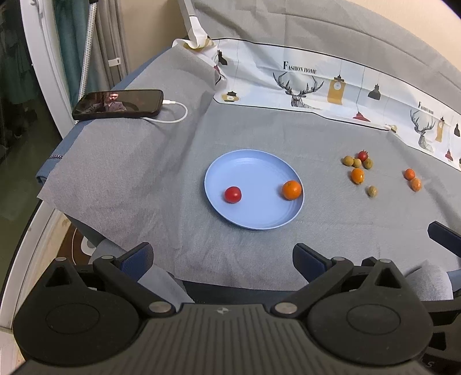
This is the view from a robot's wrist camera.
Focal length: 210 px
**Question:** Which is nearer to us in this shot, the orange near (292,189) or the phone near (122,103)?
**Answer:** the phone

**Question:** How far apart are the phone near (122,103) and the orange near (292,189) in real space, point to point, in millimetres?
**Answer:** about 341 millimetres

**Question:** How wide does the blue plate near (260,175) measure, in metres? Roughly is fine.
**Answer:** about 0.19 metres

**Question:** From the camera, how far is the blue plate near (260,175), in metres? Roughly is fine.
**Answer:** about 0.44 metres

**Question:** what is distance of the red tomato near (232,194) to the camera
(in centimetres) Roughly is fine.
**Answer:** about 38 centimetres

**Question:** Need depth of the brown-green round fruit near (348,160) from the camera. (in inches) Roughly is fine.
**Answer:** about 19 inches

